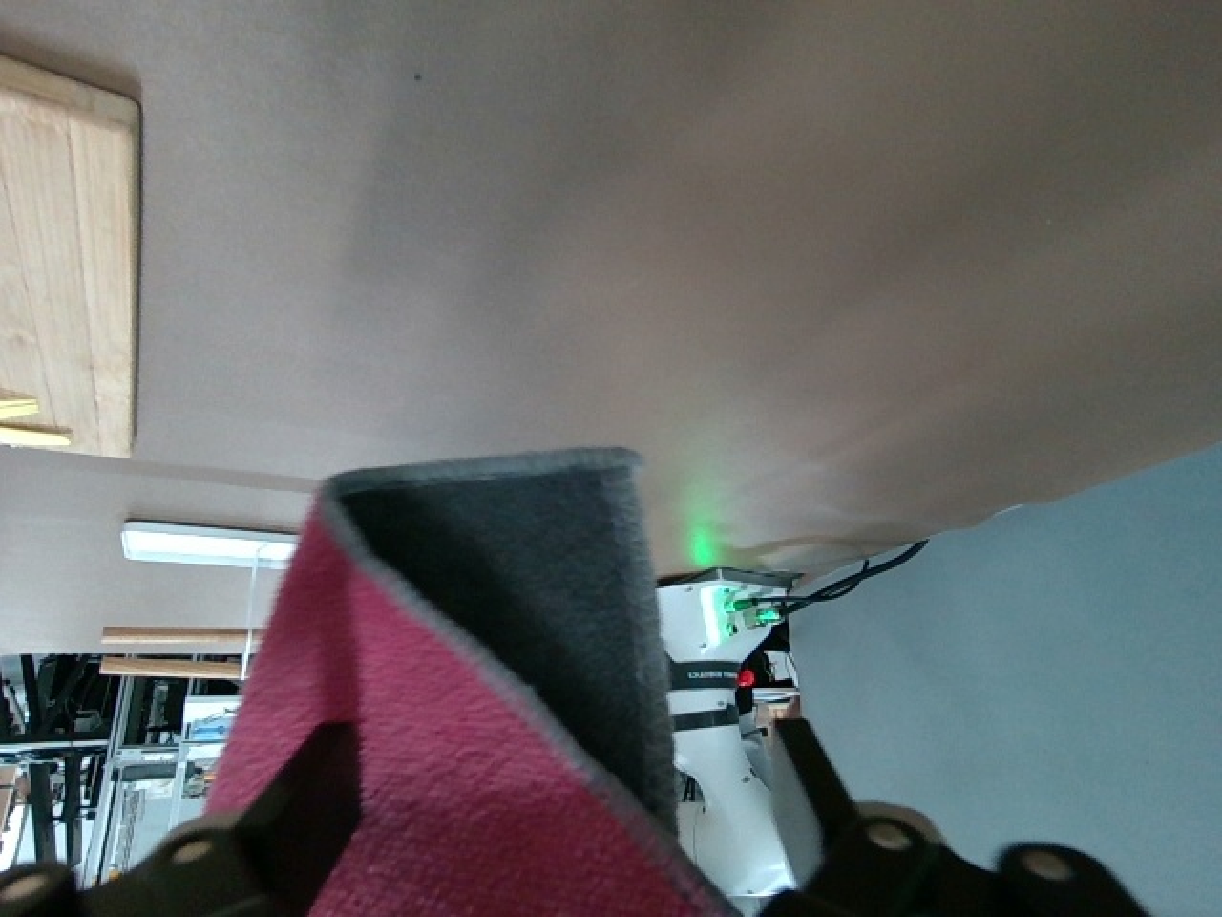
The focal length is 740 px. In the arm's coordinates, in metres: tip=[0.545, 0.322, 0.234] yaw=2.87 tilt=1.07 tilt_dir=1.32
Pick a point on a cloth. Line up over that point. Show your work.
Cloth: at (464, 616)
Spot straight below the gripper: (565, 660)
Error right in the image ≈ -0.023 m
Error up in the image ≈ -0.001 m
Image right, in the arm's axes = (cos(yaw), sin(yaw)) = (cos(2.87), sin(2.87)) = (-0.963, 0.268)
Image up, in the arm's axes = (-sin(yaw), cos(yaw)) = (-0.268, -0.963)
Move = error right × image right + error up × image up = -0.023 × (-0.963, 0.268) + (-0.001) × (-0.268, -0.963) = (0.022, -0.005) m
Goal = tip + move = (0.545, 0.322) + (0.022, -0.005) = (0.567, 0.317) m
Distance to move = √(0.022² + (-0.005)²) = 0.023 m
Lined up before the move (within 0.02 m)? 0.023 ≥ 0.02, so no
